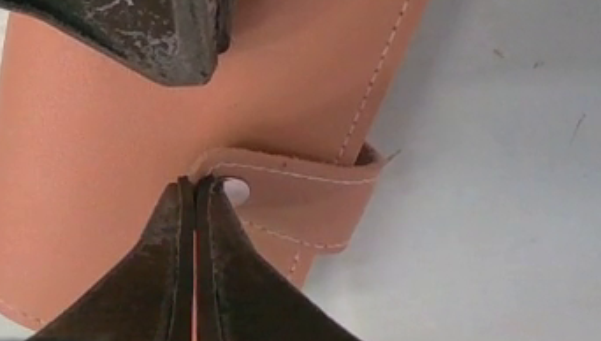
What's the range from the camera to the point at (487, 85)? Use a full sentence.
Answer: The point at (487, 85) sits 6.6 in from the camera.
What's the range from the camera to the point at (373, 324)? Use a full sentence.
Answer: The point at (373, 324) sits 8.2 in from the camera.
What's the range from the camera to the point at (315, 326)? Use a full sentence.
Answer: The point at (315, 326) sits 3.2 in from the camera.
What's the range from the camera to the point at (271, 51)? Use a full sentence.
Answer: The point at (271, 51) sits 5.4 in from the camera.
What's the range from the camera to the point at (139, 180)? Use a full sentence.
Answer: The point at (139, 180) sits 6.0 in from the camera.
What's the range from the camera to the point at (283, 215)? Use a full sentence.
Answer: The point at (283, 215) sits 6.1 in from the camera.
